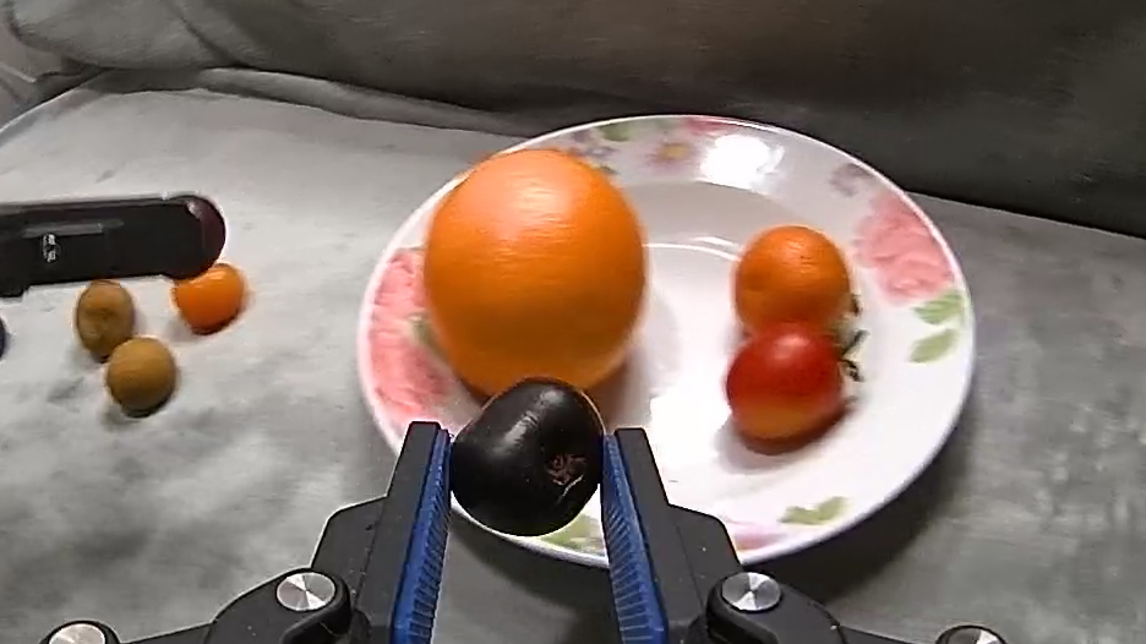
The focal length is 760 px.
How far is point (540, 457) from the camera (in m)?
0.12
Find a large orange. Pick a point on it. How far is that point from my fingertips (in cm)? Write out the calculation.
Where the fingertips would meet: at (523, 465), depth ≈ 12.9 cm
Large orange: at (535, 255), depth ≈ 18.6 cm
Forward = object depth - fingertip depth = 18.6 - 12.9 = 5.7 cm
Right of the fingertips ≈ 0.3 cm
Down from the fingertips ≈ -3.7 cm
Distance = √(forward² + right² + down²) = √(5.7² + 0.3² + (-3.7)²) = 6.8 cm
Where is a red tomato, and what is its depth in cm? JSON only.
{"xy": [787, 376], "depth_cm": 18.2}
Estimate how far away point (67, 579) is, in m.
0.19
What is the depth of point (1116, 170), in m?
0.22
